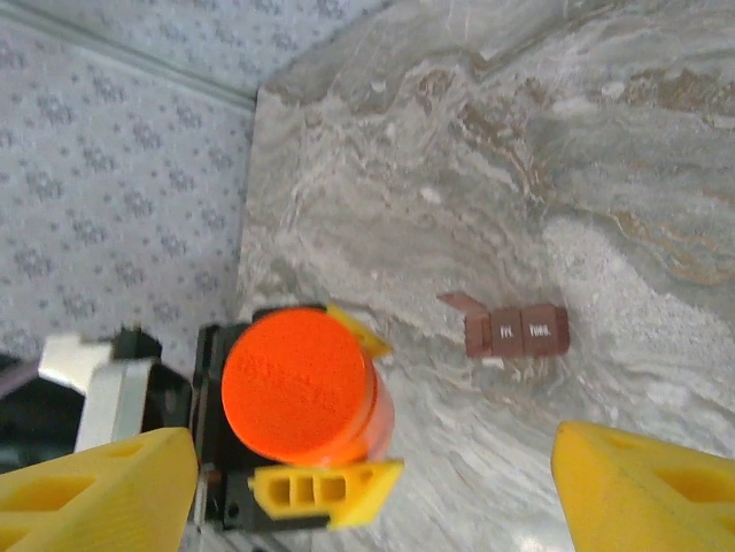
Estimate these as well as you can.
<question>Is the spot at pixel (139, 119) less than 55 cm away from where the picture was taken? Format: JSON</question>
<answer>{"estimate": false}</answer>
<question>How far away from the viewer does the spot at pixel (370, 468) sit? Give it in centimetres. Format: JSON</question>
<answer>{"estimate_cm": 19.5}</answer>
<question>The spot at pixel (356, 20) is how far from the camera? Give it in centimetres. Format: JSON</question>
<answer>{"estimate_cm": 60.8}</answer>
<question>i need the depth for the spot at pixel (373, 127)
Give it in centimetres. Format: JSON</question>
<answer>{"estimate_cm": 55.4}</answer>
